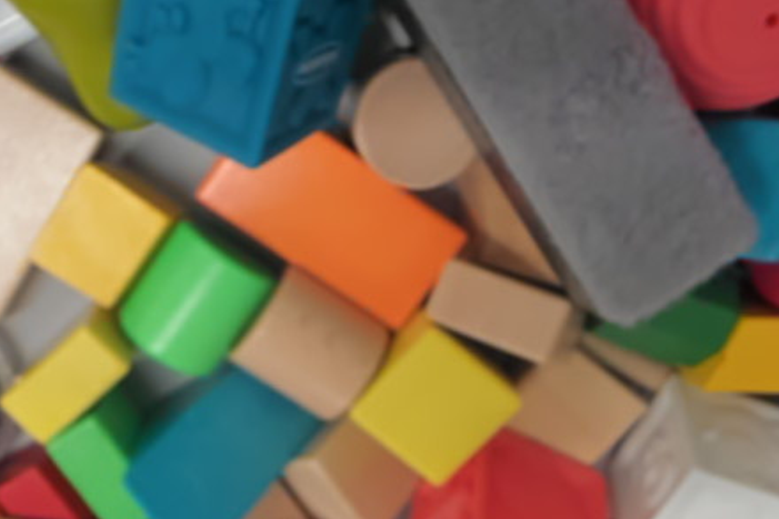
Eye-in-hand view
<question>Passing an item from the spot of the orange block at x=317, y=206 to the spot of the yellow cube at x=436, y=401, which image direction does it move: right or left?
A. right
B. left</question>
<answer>A</answer>
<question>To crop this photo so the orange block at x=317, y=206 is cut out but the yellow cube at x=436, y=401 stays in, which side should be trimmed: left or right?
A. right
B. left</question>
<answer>B</answer>
